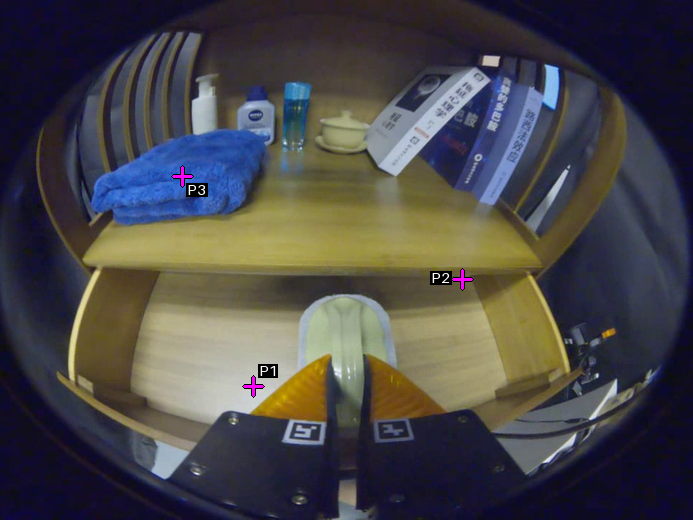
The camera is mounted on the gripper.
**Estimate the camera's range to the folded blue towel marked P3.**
157 mm

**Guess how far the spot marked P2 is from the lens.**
343 mm

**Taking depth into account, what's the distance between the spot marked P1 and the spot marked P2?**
338 mm

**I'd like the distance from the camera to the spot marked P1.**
205 mm

